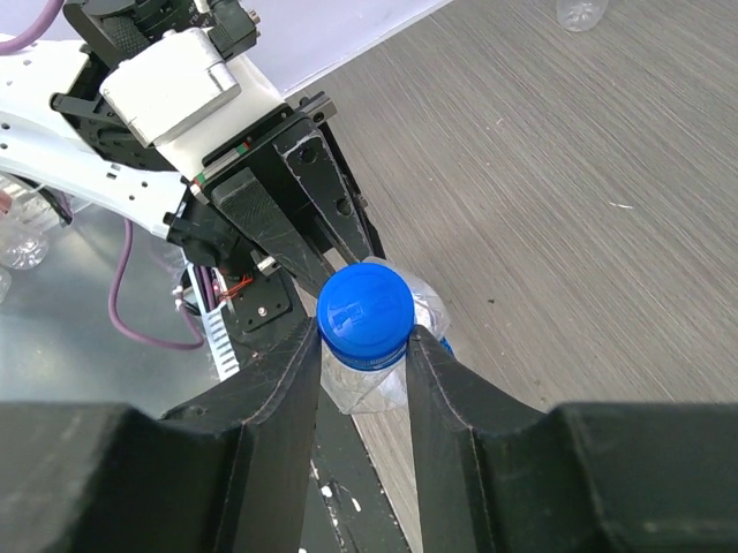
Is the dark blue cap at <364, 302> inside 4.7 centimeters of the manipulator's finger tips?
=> yep
